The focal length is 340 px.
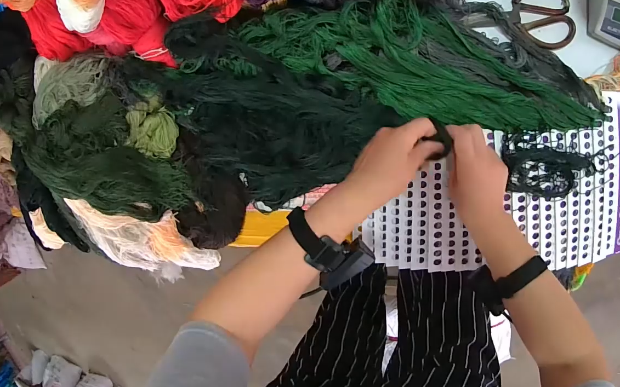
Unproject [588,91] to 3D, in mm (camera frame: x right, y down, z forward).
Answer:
(363, -129, 317)

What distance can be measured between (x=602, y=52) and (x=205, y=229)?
0.694 m

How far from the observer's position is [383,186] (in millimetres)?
353

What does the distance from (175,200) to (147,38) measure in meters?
0.254

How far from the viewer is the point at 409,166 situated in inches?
14.55

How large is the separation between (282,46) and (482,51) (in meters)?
0.259

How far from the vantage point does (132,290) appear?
157.9 cm

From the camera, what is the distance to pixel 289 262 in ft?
1.164

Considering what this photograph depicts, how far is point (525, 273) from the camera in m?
0.323

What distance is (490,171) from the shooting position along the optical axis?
0.355 metres

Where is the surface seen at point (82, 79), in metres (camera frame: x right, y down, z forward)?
(-0.348, -0.153, 0.397)

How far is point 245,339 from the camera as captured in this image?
33.1cm

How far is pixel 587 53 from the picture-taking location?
34.3 cm

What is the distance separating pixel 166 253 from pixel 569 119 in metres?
0.647

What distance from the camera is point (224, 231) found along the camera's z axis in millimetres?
527

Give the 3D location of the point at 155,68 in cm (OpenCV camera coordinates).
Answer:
(-22.7, -16.8, 42.2)

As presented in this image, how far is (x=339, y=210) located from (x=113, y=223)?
360 millimetres

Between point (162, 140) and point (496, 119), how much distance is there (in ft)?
1.562
